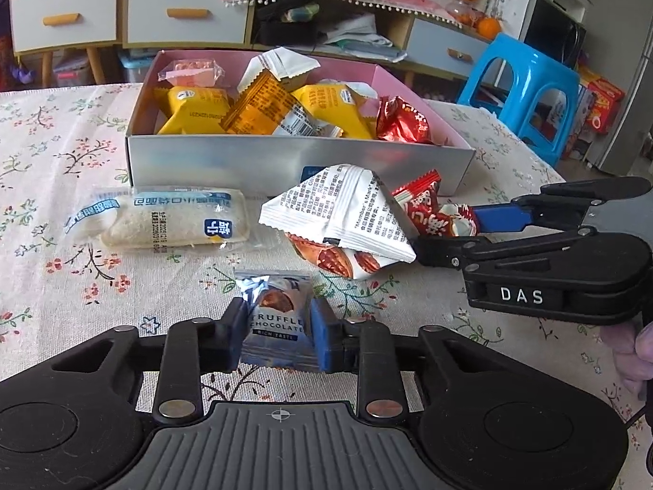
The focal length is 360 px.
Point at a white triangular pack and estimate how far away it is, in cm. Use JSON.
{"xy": [343, 208], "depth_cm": 16.0}
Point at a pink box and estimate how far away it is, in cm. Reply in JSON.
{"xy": [266, 165], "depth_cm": 21.8}
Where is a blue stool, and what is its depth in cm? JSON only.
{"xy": [538, 73], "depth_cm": 79.7}
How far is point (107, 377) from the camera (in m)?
0.066
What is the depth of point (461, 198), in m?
0.280
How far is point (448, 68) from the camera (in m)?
1.150
